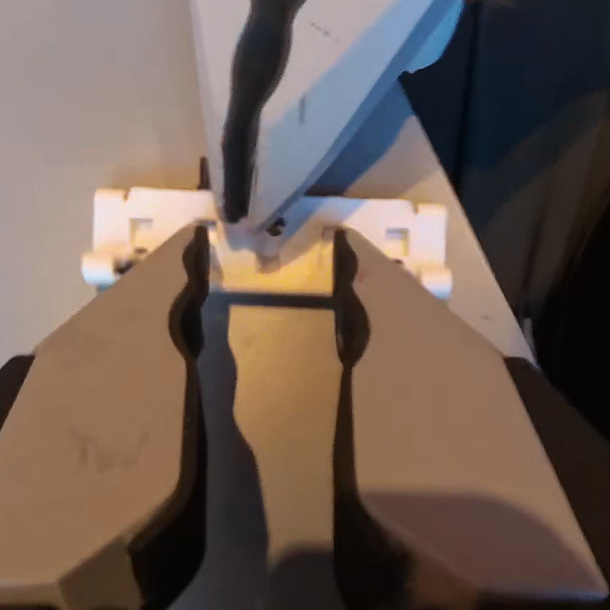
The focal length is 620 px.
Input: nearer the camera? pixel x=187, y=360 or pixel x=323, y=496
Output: Pixel x=187, y=360
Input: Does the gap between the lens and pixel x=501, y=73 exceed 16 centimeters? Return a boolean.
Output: True
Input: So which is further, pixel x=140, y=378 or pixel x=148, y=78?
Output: Pixel x=148, y=78
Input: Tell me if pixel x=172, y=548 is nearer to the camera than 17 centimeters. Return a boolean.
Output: True
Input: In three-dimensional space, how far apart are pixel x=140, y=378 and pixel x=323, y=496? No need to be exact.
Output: About 8 centimeters
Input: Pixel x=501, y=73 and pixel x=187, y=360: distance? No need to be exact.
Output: About 24 centimeters
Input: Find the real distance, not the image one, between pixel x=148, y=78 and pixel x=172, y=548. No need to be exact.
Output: About 14 centimeters
